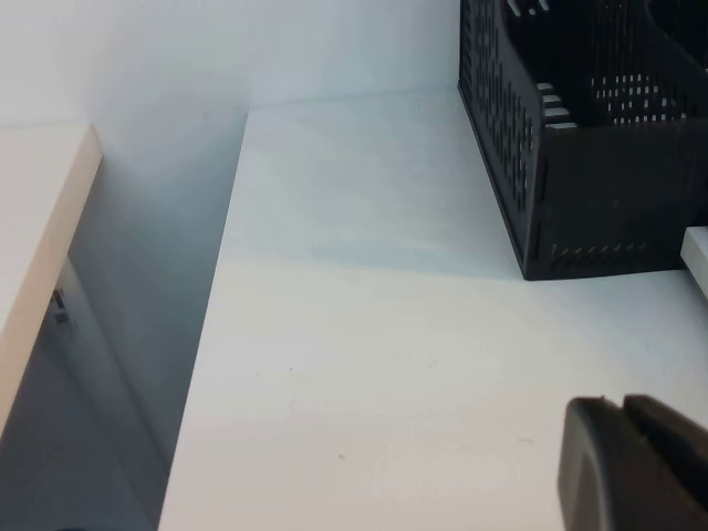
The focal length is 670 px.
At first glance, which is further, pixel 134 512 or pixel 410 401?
pixel 134 512

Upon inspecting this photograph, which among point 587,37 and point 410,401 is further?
point 587,37

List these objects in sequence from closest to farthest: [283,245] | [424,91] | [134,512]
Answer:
[283,245], [424,91], [134,512]

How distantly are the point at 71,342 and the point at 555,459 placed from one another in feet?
1.673

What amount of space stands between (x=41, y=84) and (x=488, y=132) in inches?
14.13

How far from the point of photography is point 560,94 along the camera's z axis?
20.37 inches

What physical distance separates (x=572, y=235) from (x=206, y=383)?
0.639ft

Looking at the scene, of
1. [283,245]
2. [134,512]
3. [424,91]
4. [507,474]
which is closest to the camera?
[507,474]

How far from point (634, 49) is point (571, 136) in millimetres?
166

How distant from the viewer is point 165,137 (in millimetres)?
574

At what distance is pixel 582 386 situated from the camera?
300 mm

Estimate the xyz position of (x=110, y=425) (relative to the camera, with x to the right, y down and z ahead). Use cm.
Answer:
(-25.7, 16.2, 72.2)

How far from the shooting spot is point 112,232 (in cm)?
63.3

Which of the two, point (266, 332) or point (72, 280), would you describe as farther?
point (72, 280)

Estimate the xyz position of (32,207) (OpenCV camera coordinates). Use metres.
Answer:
(-0.220, -0.046, 0.468)

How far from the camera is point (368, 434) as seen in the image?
288 mm

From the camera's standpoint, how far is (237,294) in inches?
14.49

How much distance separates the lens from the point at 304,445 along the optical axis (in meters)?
0.286

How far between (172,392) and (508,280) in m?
0.521

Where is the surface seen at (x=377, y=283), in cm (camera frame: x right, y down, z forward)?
(1.5, 0.5, 36.7)

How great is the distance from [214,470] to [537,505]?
0.130 m

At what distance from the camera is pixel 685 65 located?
1.189ft

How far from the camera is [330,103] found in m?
0.547
